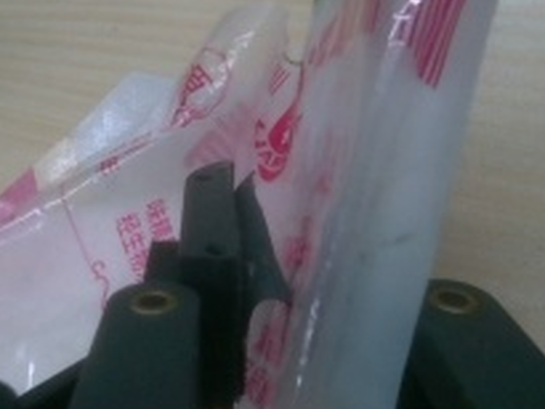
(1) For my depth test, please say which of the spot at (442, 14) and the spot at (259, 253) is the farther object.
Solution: spot at (259, 253)
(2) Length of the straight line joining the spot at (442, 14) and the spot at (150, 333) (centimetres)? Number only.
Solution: 4.8
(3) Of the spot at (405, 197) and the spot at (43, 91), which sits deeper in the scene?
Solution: spot at (43, 91)
